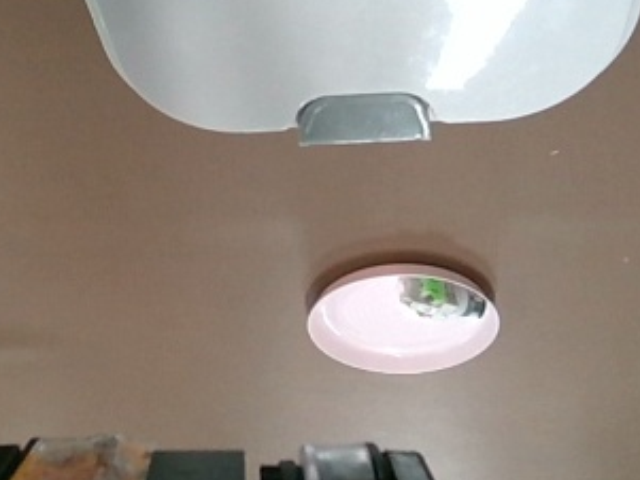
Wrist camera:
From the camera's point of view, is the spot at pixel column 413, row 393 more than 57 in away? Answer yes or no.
No

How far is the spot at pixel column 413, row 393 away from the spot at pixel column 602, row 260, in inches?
11.9 in

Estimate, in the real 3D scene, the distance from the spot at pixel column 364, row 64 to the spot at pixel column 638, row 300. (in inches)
20.7 in

